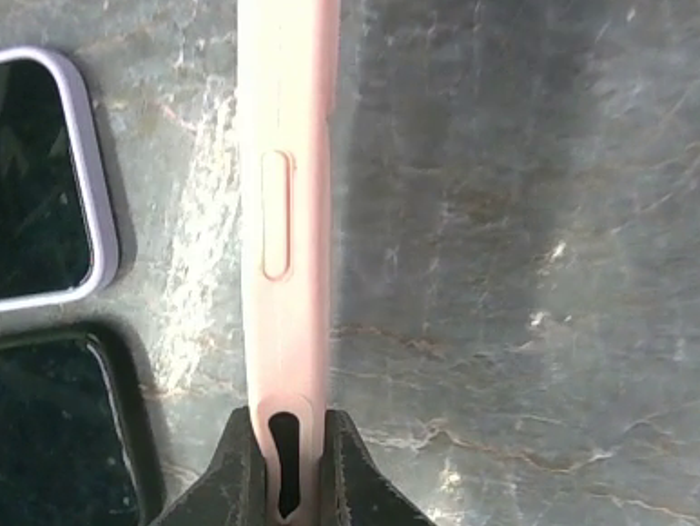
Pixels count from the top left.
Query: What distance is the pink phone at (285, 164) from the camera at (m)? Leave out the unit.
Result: 0.10
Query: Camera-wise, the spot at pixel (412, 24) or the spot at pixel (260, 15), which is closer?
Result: spot at pixel (260, 15)
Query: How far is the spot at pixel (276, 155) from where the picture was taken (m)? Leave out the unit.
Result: 0.10
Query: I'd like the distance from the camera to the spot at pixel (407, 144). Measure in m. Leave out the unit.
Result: 0.20
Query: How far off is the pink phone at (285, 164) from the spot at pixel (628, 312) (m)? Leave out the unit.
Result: 0.13
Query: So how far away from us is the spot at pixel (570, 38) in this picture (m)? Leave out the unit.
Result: 0.19
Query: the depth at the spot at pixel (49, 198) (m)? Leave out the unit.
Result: 0.21
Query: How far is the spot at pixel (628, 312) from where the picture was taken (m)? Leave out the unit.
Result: 0.20
